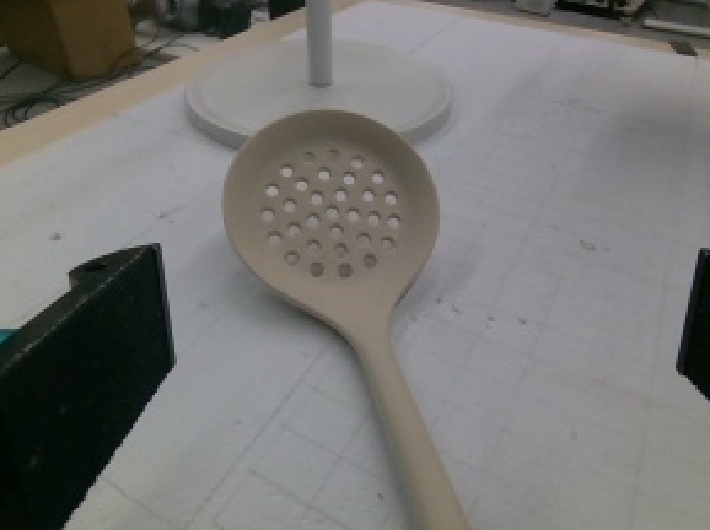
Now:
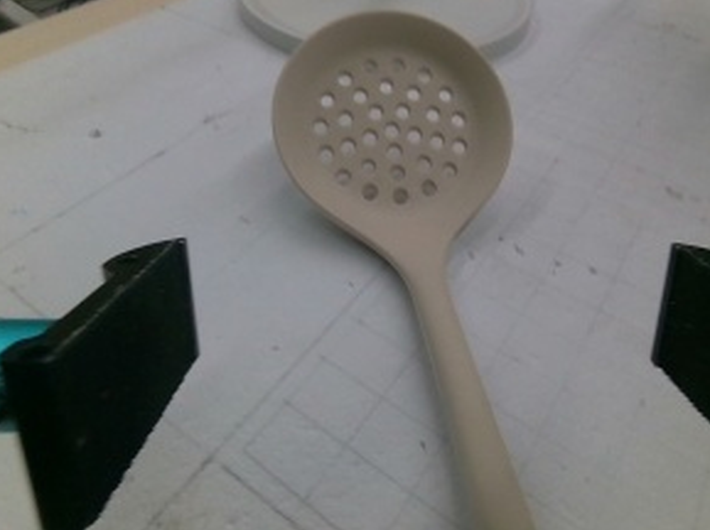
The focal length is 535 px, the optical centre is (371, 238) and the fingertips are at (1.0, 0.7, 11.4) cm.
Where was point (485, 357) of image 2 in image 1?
[431, 409]
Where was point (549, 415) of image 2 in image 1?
[492, 456]
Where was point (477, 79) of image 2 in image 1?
[404, 162]
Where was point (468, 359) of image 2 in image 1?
[415, 413]
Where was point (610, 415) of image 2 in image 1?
[547, 450]
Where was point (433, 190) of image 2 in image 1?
[374, 262]
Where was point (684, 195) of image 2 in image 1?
[596, 247]
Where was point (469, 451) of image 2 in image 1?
[423, 497]
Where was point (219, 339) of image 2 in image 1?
[185, 420]
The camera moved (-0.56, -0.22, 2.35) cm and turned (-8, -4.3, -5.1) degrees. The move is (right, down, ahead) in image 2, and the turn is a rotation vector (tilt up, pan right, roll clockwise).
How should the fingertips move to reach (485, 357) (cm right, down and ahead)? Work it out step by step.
In image 1: (431, 409)
Lens distortion: small
Without the rotation = (431, 409) rotated by (8, 4.3, 5.1) degrees = (457, 337)
Parallax in x = 457 - 485 = -28 px
Pixels from centre = 457 - 371 = 86 px
Depth = (focal length × move right - pixels from centre × move ahead) / parallax = (535 × (-0.56) - 86 × 2.35) / (-28) = (-299.6 - 202.1) / (-28) = -501.7 / (-28) = 17.9 cm
Right of the camera = (x - centre x) × depth / focal length = (485 - 371) × 17.9 / 535 = 3.8 cm
Down from the camera = (y - centre y) × depth / focal length = (357 - 238) × 17.9 / 535 = 4.0 cm
Offset = (right, down, depth) - fingertips = (3.8, 4.0, 17.9) - (1.0, 0.7, 11.4) = (2.8, 3.3, 6.5) cm
Would closing now pinch that exact spot? no
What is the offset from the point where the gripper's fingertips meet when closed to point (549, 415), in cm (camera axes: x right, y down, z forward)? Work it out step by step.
In image 1: (492, 456)
Lens distortion: small
Without the rotation = (492, 456) rotated by (8, 4.3, 5.1) degrees = (512, 387)
Parallax in x = 512 - 549 = -37 px
Pixels from centre = 512 - 371 = 141 px
Depth = (focal length × move right - pixels from centre × move ahead) / parallax = (535 × (-0.56) - 141 × 2.35) / (-37) = (-299.6 - 331.35) / (-37) = -630.95 / (-37) = 17.1 cm
Right of the camera = (x - centre x) × depth / focal length = (549 - 371) × 17.1 / 535 = 5.7 cm
Down from the camera = (y - centre y) × depth / focal length = (415 - 238) × 17.1 / 535 = 5.7 cm
Offset = (right, down, depth) - fingertips = (5.7, 5.7, 17.1) - (1.0, 0.7, 11.4) = (4.7, 5.0, 5.7) cm
Would closing now pinch that exact spot? no
